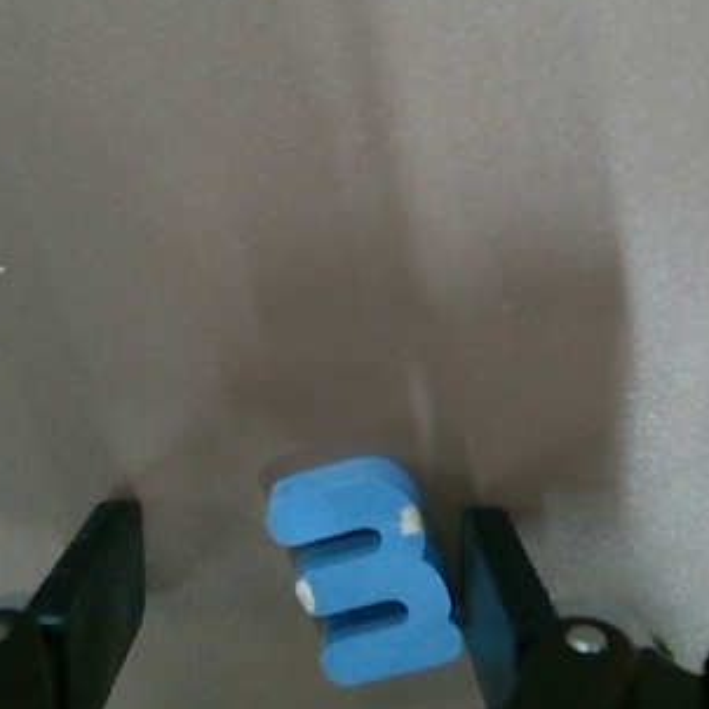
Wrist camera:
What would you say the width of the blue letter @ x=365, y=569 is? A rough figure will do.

2 cm

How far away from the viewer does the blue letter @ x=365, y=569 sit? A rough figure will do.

14 cm

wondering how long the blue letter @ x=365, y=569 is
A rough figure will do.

4 cm

